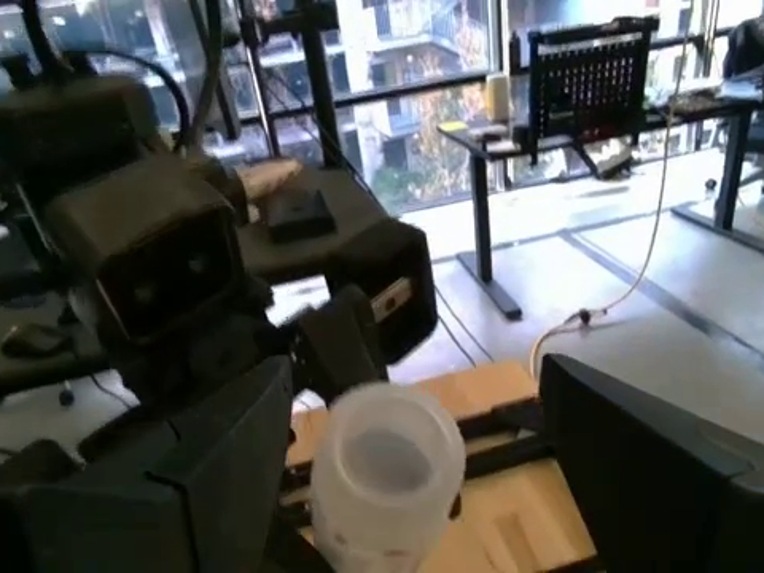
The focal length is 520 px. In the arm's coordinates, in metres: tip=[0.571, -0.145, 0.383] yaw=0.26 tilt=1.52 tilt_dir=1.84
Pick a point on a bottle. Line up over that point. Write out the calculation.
Bottle: at (390, 456)
Going straight down, the gripper lands at: (435, 465)
Gap right in the picture ≈ -0.010 m
Gap up in the picture ≈ 0.003 m
Picture right, in the arm's axes = (cos(yaw), sin(yaw)) = (cos(0.26), sin(0.26)) = (0.966, 0.257)
Picture up, in the arm's axes = (-sin(yaw), cos(yaw)) = (-0.257, 0.966)
Move = gap right × picture right + gap up × picture up = -0.010 × (0.966, 0.257) + 0.003 × (-0.257, 0.966) = (-0.010, 0.000) m
Target = tip + move = (0.571, -0.145) + (-0.010, 0.000) = (0.561, -0.145) m
Length of the move = √((-0.010)² + 0.000²) = 0.010 m
Lined up before moving (within 0.02 m)? 0.010 < 0.02, so yes
